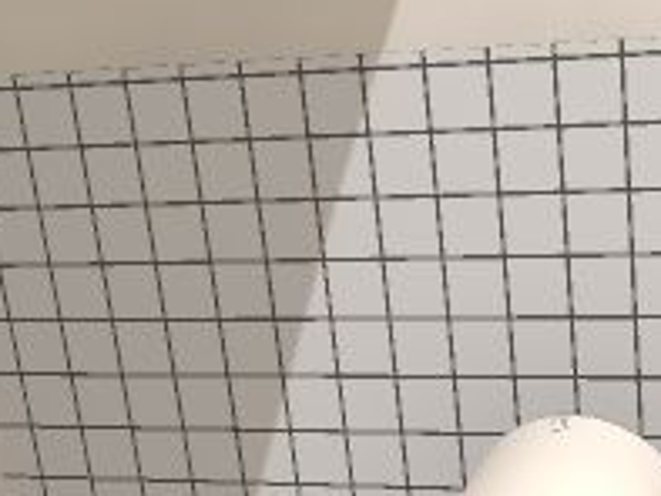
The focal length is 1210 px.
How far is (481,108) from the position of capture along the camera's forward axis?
266 mm

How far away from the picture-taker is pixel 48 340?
1.059ft

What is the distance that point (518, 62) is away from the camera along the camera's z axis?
0.26 metres

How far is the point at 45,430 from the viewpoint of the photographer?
0.33 meters

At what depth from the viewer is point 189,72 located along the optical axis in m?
0.29

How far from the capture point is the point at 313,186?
0.935 feet

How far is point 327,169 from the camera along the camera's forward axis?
0.28 m

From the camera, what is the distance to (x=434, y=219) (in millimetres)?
276
